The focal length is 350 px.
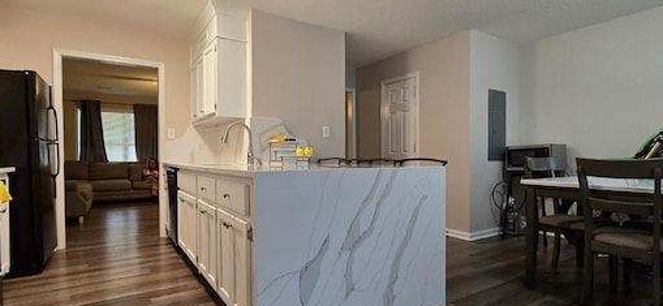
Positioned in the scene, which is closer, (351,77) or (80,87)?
(351,77)

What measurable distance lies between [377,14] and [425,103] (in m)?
1.41

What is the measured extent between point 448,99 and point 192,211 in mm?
3010

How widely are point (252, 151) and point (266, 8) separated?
134cm

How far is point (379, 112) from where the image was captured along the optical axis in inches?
207

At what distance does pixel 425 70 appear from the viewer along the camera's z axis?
444 centimetres

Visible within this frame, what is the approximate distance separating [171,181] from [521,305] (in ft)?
10.1

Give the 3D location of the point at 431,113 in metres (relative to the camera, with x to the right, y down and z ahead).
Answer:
(1.25, -0.48, 4.33)

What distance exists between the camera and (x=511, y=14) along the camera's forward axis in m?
3.46

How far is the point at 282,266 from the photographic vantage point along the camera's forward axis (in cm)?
155

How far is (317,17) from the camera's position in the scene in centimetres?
353

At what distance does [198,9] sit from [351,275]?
2.89 meters

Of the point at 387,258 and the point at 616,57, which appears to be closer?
the point at 387,258

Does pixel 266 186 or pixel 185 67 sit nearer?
pixel 266 186

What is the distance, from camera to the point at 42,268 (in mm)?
2855

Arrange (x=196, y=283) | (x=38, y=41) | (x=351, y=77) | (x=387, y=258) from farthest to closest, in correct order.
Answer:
(x=351, y=77) > (x=38, y=41) > (x=196, y=283) > (x=387, y=258)

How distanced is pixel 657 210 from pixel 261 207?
6.63 ft

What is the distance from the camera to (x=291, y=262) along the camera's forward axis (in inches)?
62.0

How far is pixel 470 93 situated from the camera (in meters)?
3.86

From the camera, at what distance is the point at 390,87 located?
16.7ft

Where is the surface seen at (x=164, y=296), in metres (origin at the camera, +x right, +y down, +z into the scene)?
(-1.10, 0.95, 2.34)

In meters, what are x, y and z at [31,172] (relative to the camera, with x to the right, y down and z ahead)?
(-2.34, 0.16, 2.83)

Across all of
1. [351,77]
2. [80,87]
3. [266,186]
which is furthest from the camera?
[80,87]
